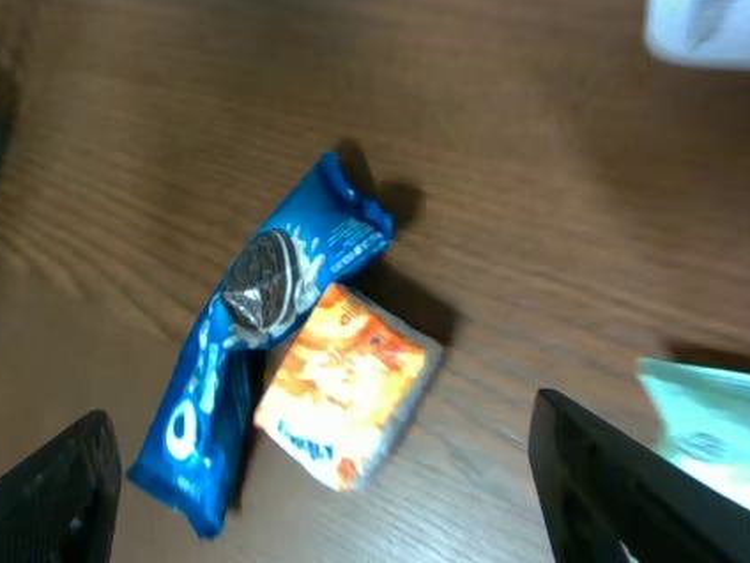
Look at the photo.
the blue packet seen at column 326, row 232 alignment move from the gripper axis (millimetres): 7 to the right, 28 down
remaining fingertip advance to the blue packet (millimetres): 155
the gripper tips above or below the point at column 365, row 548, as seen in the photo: above
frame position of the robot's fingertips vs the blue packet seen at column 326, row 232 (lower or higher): lower
